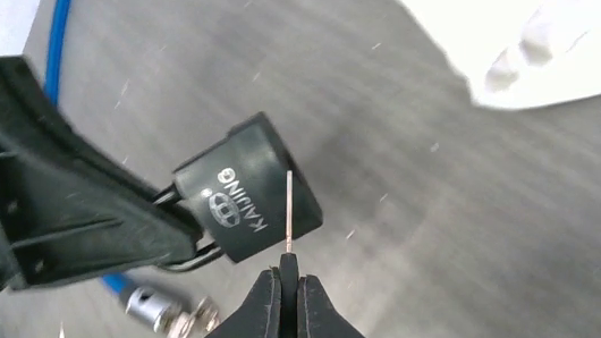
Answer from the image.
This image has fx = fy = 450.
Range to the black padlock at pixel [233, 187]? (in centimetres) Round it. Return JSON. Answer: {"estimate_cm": 19}
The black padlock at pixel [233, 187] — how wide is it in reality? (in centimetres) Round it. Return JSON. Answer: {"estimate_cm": 5}
